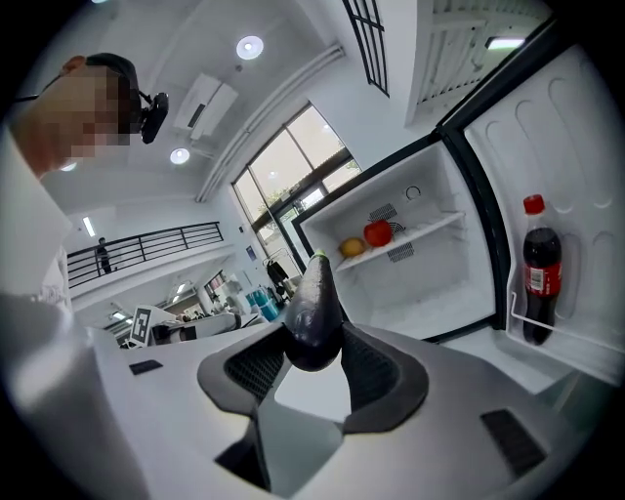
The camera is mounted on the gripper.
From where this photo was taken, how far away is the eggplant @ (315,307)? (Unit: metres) Approx. 0.103 metres
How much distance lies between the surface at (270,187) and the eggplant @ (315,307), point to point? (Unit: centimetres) Approx. 420.5 centimetres
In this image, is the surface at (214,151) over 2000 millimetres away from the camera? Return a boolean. True
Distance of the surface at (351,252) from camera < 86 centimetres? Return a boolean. True
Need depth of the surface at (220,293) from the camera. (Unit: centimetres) Approx. 456.2 centimetres
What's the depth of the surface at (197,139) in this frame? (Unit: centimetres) Approx. 264.2 centimetres
